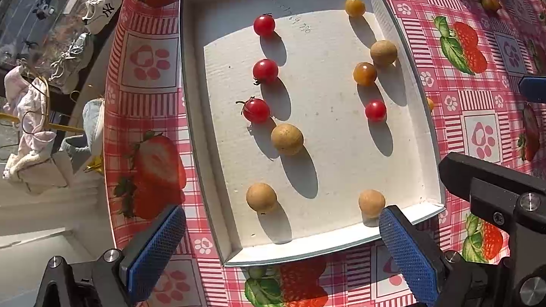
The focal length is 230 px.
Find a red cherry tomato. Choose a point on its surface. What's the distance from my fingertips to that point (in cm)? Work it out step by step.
Where the fingertips would meet: pixel (280, 199), depth: about 13.1 cm
Red cherry tomato: pixel (256, 111), depth: about 19.6 cm
Ahead = object depth - fingertip depth = 19.6 - 13.1 = 6.5 cm
Right of the fingertips: about -2.0 cm
Down from the fingertips: about -5.8 cm
Straight-line distance = sqrt(ahead^2 + right^2 + down^2) = sqrt(6.5^2 + (-2.0)^2 + (-5.8)^2) = 8.9 cm
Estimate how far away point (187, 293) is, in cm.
19.7
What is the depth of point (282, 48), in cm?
21.7
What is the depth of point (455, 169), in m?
0.073
